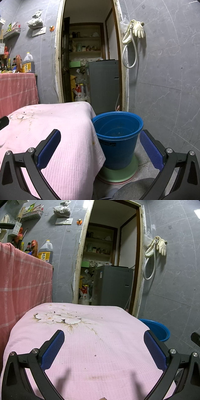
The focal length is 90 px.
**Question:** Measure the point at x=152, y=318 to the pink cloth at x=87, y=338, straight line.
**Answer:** Approximately 38.4 inches.

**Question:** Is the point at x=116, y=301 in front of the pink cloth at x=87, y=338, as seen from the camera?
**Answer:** Nope.

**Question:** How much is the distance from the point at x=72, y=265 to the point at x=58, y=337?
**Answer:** About 32.5 inches, straight-line.

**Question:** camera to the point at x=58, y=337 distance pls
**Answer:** 3.5 inches.

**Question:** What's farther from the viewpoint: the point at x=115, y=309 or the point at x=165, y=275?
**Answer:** The more distant is the point at x=165, y=275.

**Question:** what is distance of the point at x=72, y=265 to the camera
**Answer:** The point at x=72, y=265 sits about 31.6 inches away.

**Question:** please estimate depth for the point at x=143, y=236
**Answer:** That's 34.5 inches.

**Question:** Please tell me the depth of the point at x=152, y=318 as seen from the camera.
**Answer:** Maybe 37.0 inches.

